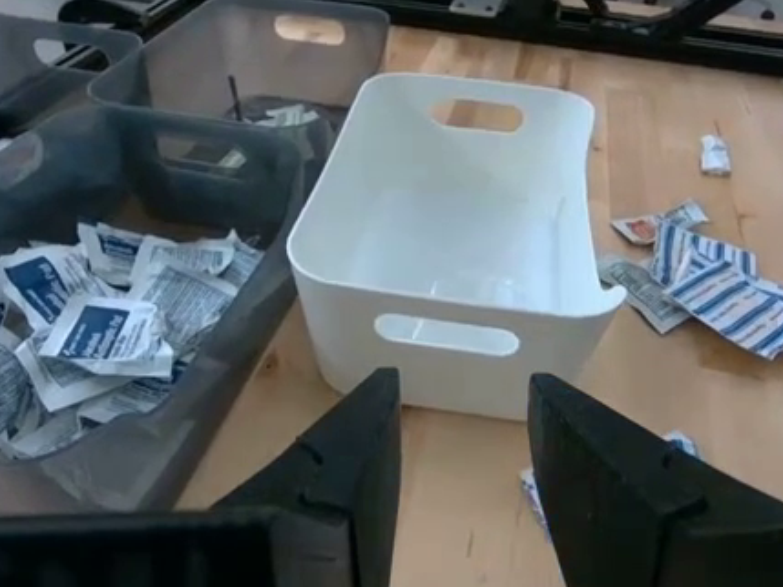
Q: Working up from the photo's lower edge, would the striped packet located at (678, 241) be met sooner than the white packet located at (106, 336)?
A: No.
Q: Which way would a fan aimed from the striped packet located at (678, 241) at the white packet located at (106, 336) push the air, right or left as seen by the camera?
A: Left.
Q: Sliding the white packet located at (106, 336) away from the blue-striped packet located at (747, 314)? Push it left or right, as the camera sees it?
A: Left.
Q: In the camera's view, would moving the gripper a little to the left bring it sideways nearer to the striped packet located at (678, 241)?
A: No.
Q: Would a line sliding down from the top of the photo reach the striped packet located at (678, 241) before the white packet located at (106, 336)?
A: Yes.
